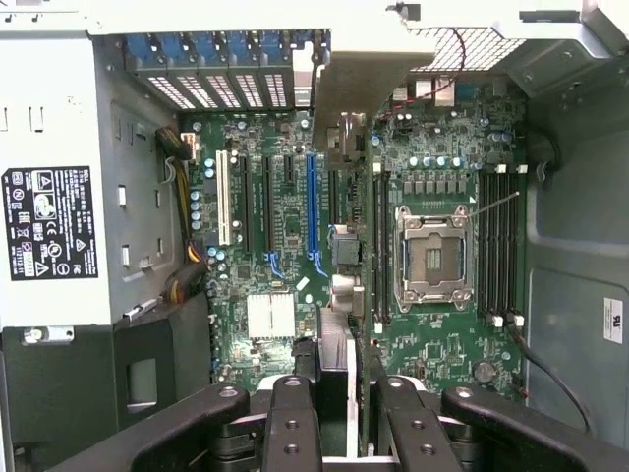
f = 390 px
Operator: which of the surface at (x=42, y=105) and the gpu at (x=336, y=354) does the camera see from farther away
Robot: the surface at (x=42, y=105)
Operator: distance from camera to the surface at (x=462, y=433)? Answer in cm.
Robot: ~9.6 centimeters
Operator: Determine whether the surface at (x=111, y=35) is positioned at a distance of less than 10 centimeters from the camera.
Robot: no
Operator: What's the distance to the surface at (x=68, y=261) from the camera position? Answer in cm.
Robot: ~22.2 centimeters
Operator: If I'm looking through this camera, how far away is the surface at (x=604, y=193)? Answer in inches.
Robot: ~10.8 inches
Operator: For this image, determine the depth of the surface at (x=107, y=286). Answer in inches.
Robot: ~8.8 inches
